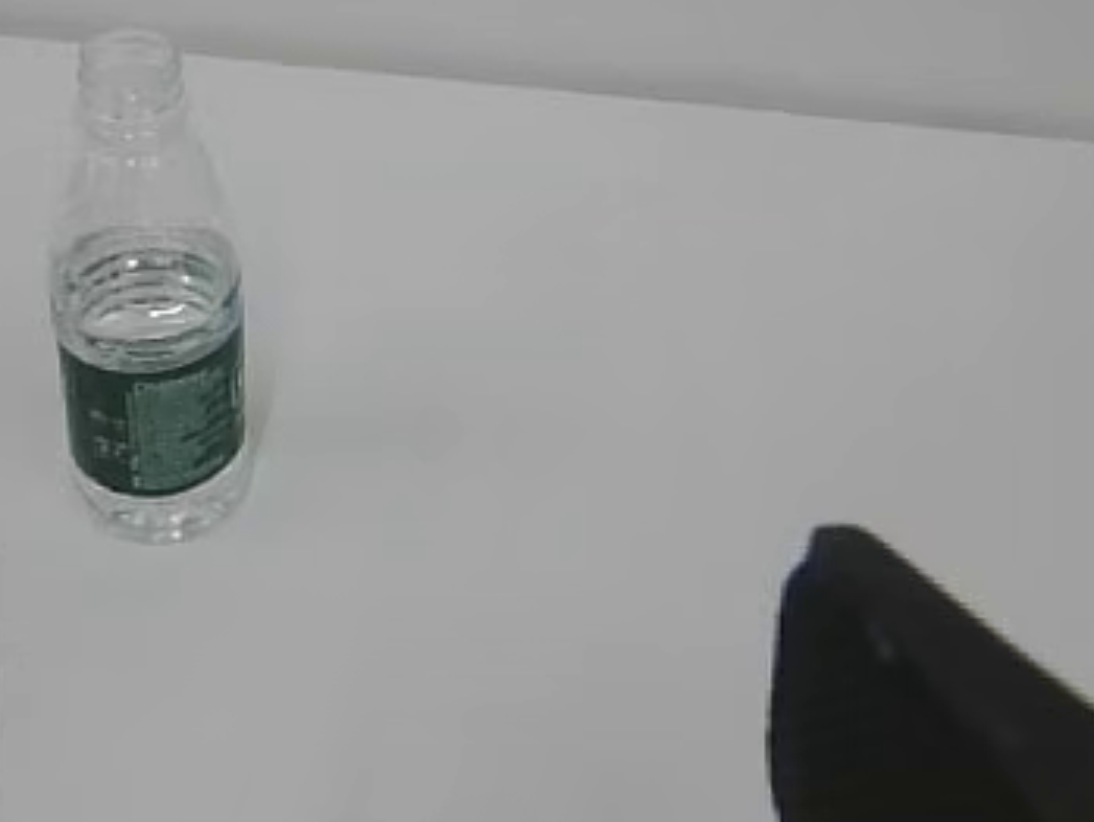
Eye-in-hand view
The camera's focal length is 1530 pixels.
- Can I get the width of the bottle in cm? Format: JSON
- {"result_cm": 5.8}
